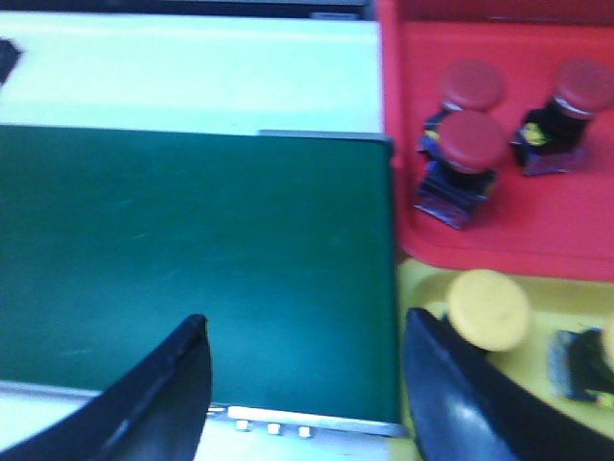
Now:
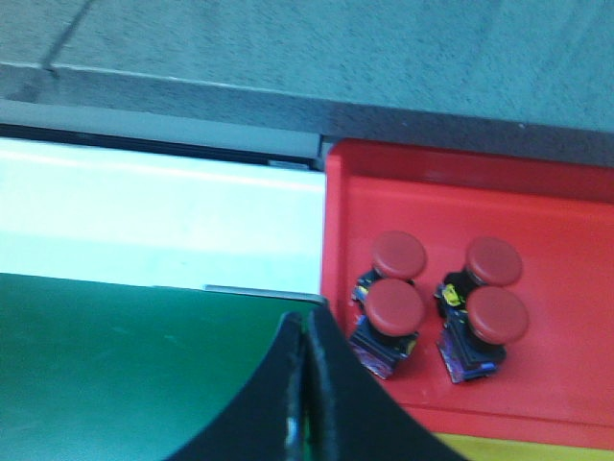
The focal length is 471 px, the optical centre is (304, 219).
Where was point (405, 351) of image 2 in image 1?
[483, 193]
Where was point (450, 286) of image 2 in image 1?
[532, 125]
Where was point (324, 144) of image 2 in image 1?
out of view
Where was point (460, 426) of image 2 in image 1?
[546, 267]
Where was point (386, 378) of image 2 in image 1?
[460, 227]
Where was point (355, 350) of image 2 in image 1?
[425, 198]
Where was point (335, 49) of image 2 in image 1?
out of view
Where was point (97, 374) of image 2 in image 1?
[156, 222]
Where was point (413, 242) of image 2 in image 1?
[491, 69]
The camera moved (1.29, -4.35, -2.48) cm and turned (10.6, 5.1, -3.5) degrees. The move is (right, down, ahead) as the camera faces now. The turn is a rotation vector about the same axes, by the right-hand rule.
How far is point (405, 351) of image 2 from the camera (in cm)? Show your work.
Match in image 1: (483, 193)
Lens distortion: small
Without the rotation = (483, 193) rotated by (-10.6, -5.1, 3.5) degrees = (436, 290)
Disparity in y = 290 - 351 = -61 px
Pixels from centre = 290 - 219 = 71 px
Depth = (focal length · move down - pixels from centre · move ahead) / disparity = (471 · (-4.35) - 71 · (-2.48)) / (-61) = (-2048.85 - (-176.08)) / (-61) = -1872.77 / (-61) = 30.7 cm
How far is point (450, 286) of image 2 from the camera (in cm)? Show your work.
Match in image 1: (532, 125)
Lens distortion: small
Without the rotation = (532, 125) rotated by (-10.6, -5.1, 3.5) degrees = (481, 227)
Disparity in y = 227 - 286 = -59 px
Pixels from centre = 227 - 219 = 8 px
Depth = (focal length · move down - pixels from centre · move ahead) / disparity = (471 · (-4.35) - 8 · (-2.48)) / (-59) = (-2048.85 - (-19.84)) / (-59) = -2029.01 / (-59) = 34.4 cm
